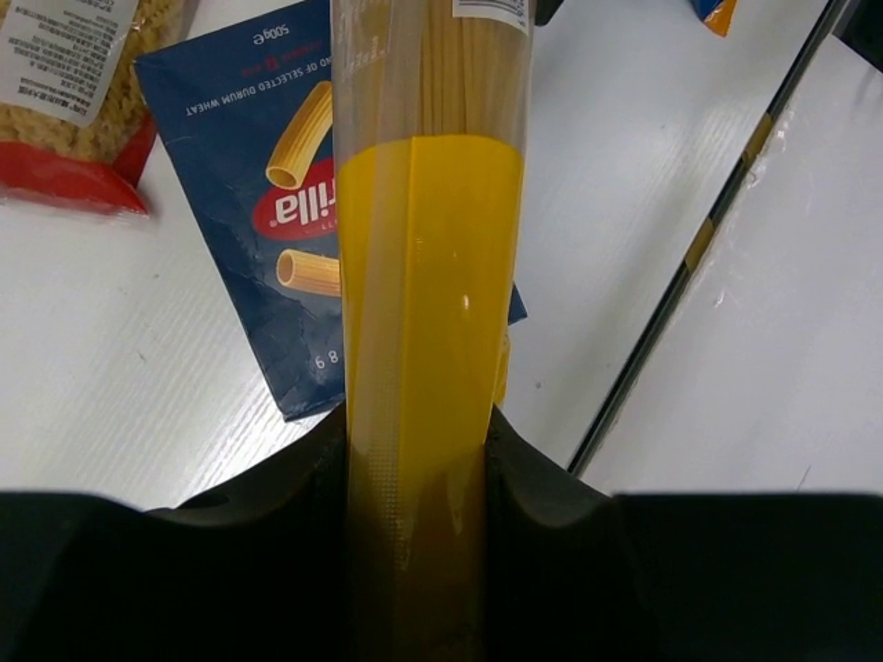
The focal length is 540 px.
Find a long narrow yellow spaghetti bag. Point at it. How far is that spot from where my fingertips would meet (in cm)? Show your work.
Where the fingertips would meet: pixel (419, 396), depth ≈ 14.9 cm
Long narrow yellow spaghetti bag: pixel (431, 72), depth ≈ 14.1 cm
Ahead = object depth − fingertip depth = 14.1 − 14.9 = -0.8 cm
Right of the fingertips ≈ 0.3 cm
Down from the fingertips ≈ -8.5 cm
Distance = √(ahead² + right² + down²) = √((-0.8)² + 0.3² + (-8.5)²) = 8.5 cm
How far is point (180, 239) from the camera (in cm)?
33.3
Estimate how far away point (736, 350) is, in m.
0.382
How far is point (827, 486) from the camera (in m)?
0.393
